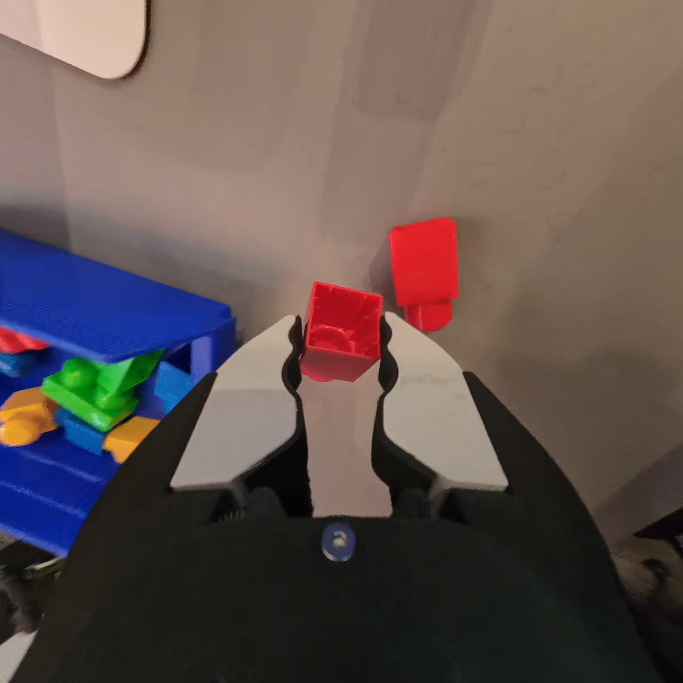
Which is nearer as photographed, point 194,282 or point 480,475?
point 480,475

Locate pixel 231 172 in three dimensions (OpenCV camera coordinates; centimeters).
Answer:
(-6.7, -10.2, 17.3)

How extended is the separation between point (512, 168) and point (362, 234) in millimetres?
82

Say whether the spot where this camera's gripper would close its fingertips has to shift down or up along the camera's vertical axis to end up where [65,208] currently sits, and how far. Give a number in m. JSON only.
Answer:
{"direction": "up", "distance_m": 0.086}

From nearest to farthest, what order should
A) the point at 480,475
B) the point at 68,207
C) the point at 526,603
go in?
1. the point at 526,603
2. the point at 480,475
3. the point at 68,207

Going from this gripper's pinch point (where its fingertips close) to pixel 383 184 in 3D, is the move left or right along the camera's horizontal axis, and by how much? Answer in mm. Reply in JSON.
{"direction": "right", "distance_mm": 23}

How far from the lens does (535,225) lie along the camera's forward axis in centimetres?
15.2

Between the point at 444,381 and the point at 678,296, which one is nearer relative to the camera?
the point at 444,381

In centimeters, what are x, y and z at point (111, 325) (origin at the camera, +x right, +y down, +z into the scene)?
(-11.3, -0.8, 14.0)

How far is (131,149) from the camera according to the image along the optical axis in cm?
17.9

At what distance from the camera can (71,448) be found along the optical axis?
279 millimetres

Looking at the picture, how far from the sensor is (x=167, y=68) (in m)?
0.157

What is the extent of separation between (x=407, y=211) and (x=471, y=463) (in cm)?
14.0

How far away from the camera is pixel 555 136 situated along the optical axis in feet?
0.443

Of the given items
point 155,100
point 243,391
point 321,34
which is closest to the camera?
point 243,391

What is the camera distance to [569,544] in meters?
0.052

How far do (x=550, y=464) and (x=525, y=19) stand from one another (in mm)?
176

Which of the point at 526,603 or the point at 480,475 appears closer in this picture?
the point at 526,603

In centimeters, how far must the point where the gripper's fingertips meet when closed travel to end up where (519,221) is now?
11.0

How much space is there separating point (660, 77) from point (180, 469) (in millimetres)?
227

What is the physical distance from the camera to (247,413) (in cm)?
7.7

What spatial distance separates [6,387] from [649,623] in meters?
2.283

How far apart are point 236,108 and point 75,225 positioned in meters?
0.155

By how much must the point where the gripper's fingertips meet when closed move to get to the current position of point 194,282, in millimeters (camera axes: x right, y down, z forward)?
(-108, -33, 69)

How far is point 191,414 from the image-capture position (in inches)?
3.03

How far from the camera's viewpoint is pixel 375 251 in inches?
6.89

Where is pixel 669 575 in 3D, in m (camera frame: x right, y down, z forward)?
(1.371, 0.977, 1.197)
